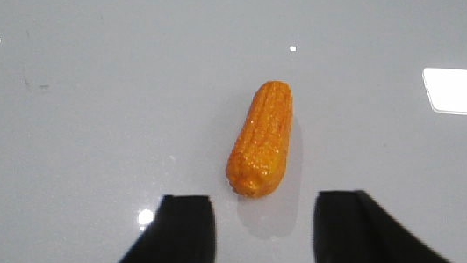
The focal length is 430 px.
Q: How wide must the gripper open to fit around the stubby orange-yellow corn cob, in centimeters? Just the number.
A: 4.3
Q: the depth at the stubby orange-yellow corn cob, in centimeters? Just the number.
A: 34.1
